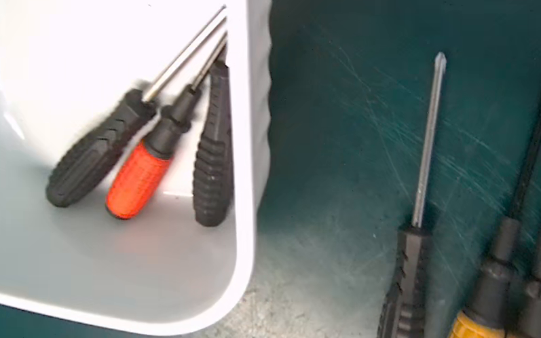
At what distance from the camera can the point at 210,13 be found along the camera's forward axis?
0.196 m

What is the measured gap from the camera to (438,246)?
0.198m

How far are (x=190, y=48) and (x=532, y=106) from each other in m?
0.148

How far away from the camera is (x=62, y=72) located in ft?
0.732

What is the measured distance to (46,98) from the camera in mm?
230

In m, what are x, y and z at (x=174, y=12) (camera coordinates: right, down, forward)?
(-0.041, -0.064, 0.200)

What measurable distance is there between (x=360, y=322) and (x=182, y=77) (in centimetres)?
13.3

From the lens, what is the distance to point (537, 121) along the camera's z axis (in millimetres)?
179

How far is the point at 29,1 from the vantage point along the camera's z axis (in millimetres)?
213

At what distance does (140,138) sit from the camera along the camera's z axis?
0.707ft

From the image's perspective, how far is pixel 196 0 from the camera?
0.642ft

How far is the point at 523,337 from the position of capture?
17.2cm

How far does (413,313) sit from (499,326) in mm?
34

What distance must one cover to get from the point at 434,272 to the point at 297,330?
71 millimetres

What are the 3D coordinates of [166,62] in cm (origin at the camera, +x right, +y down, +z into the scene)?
(-4.6, -4.5, 20.8)

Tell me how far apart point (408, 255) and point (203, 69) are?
115mm

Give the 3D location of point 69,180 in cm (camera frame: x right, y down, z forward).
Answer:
(-9.1, 0.4, 22.0)

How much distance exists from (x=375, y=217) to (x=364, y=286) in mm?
31
